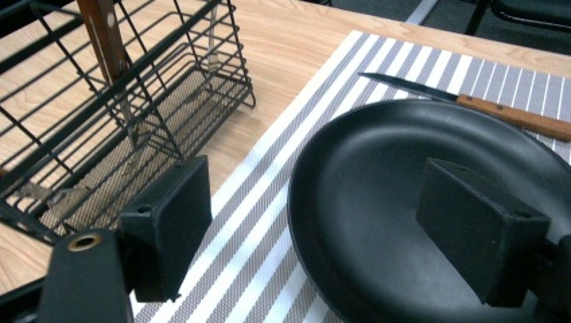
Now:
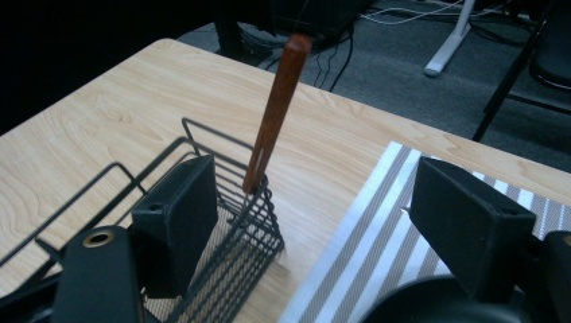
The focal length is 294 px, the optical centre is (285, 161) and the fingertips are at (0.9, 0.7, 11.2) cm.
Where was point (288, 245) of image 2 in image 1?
[259, 104]
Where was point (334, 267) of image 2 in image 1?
[298, 116]
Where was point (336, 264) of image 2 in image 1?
[299, 114]
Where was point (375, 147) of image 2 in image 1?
[338, 35]
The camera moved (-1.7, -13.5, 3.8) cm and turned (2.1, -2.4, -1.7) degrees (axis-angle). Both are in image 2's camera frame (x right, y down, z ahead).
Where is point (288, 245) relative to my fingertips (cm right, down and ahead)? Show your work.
In image 1: (259, 104)
Lens distortion: small
With the camera's turn undone = (259, 104) rotated by (-2.1, 2.4, 1.7) degrees = (273, 115)
Shift in y = 115 − 245 = -130 px
Pixels from centre = 115 − 161 = -46 px
Depth = (focal length × move down − pixels from centre × move ahead) / shift = (294 × (-13.5) − (-46) × 3.8) / (-130) = (-3969 − (-174.8)) / (-130) = -3794.2 / (-130) = 29.2 cm
Right of the camera = (x − centre x) × depth / focal length = (288 − 285) × 29.2 / 294 = 0.3 cm
Down from the camera = (y − centre y) × depth / focal length = (245 − 161) × 29.2 / 294 = 8.3 cm
From the fingertips = (right, down, depth) − fingertips = (0.3, 8.3, 29.2) − (0.9, 0.7, 11.2) = (-0.6, 7.6, 18.0) cm
Between the fingers? no
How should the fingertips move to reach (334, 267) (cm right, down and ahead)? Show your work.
In image 1: (298, 116)
Lens distortion: small
With the camera's turn undone = (298, 116) rotated by (-2.1, 2.4, 1.7) degrees = (311, 127)
Shift in y = 127 − 267 = -140 px
Pixels from centre = 127 − 161 = -34 px
Depth = (focal length × move down − pixels from centre × move ahead) / shift = (294 × (-13.5) − (-34) × 3.8) / (-140) = (-3969 − (-129.2)) / (-140) = -3839.8 / (-140) = 27.4 cm
Right of the camera = (x − centre x) × depth / focal length = (334 − 285) × 27.4 / 294 = 4.6 cm
Down from the camera = (y − centre y) × depth / focal length = (267 − 161) × 27.4 / 294 = 9.9 cm
From the fingertips = (right, down, depth) − fingertips = (4.6, 9.9, 27.4) − (0.9, 0.7, 11.2) = (3.7, 9.2, 16.2) cm
Between the fingers? no
